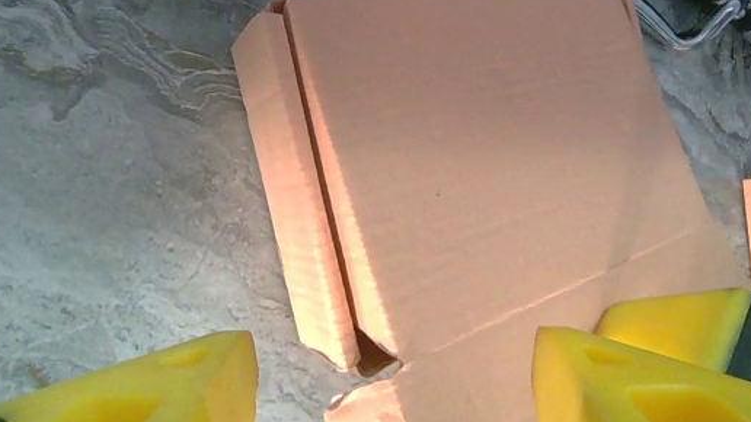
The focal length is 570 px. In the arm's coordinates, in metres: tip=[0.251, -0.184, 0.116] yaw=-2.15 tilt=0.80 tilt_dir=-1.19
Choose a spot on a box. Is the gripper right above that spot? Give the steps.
Box: pixel (479, 181)
Spot straight below the gripper: (227, 306)
Error right in the image ≈ 0.058 m
Error up in the image ≈ 0.039 m
Image right, in the arm's axes = (cos(yaw), sin(yaw)) = (cos(-2.15), sin(-2.15)) = (-0.547, -0.837)
Image up, in the arm's axes = (-sin(yaw), cos(yaw)) = (0.837, -0.547)
Move = error right · image right + error up · image up = 0.058 · (-0.547, -0.837) + 0.039 · (0.837, -0.547) = (0.001, -0.070) m
Goal = tip + move = (0.251, -0.184) + (0.001, -0.070) = (0.252, -0.254) m
Length of the move = √(0.001² + (-0.070)²) = 0.070 m
Lined up (within 0.02 m)? 0.070 ≥ 0.02, so no
